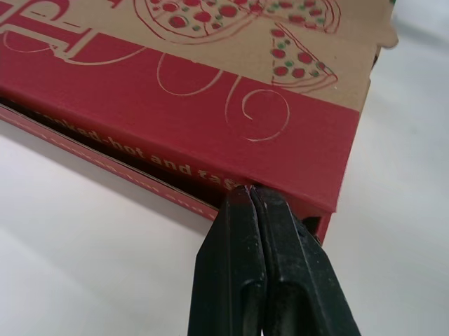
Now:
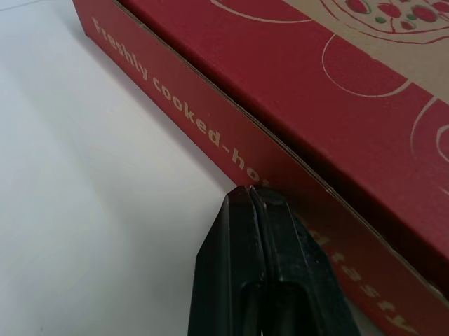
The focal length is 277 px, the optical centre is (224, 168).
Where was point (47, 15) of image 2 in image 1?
out of view
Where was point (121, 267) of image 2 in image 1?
[99, 270]
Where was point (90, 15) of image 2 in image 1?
out of view
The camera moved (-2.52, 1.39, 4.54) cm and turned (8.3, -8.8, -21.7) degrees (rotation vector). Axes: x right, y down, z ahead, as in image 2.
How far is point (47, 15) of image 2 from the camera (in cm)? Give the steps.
In image 1: out of view, so can't triangulate
Depth by eye ≈ 17.0 cm
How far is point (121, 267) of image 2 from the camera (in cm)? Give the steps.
In image 1: (99, 270)
Lens distortion: small
Corrected for the turn = (99, 270) rotated by (-8.3, 8.8, 21.7) degrees = (106, 263)
Shift in x = 106 − 121 = -15 px
Pixels from centre = 106 − 224 = -118 px
Depth = (focal length × move right − pixels from centre × move ahead) ÷ shift = (277 × (-2.52) − (-118) × 4.54) ÷ (-15) = (-698.04 − (-535.72)) ÷ (-15) = -162.32 ÷ (-15) = 10.8 cm
